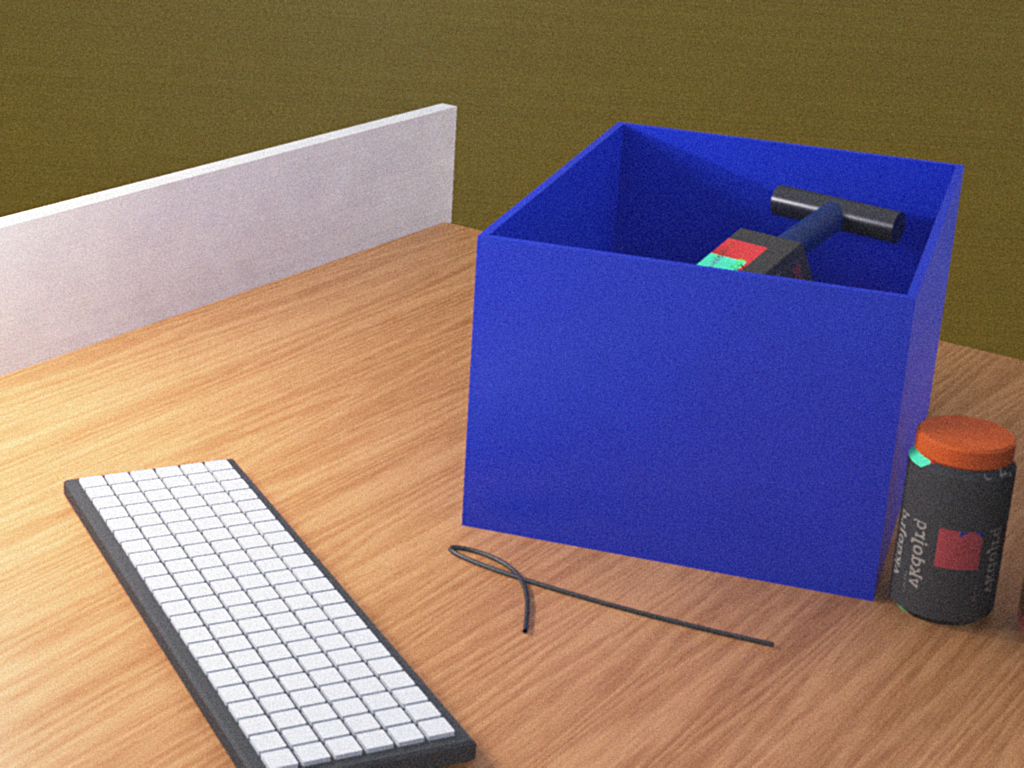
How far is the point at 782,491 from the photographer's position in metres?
1.30

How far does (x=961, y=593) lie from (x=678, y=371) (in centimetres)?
24.0

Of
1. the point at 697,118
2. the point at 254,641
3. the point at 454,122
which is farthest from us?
the point at 697,118

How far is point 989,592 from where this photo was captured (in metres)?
1.28

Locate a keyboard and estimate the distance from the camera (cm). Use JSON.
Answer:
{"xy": [261, 625], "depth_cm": 119.2}

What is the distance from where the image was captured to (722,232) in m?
1.67

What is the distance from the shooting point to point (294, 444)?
151.1 centimetres

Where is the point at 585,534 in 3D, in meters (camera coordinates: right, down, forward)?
(0.053, 0.108, 1.361)

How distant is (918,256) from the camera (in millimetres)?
1624

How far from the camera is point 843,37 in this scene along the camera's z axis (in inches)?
144.99

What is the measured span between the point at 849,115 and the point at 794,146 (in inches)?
85.70

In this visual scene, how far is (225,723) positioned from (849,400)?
0.47 meters

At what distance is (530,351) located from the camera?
132.7 centimetres

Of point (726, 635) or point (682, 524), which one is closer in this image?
point (726, 635)

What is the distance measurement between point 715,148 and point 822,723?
0.64m

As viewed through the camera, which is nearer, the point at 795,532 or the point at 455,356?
the point at 795,532

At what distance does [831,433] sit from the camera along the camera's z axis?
1.28 meters

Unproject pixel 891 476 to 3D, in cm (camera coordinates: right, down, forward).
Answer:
(25.7, 6.3, 128.6)
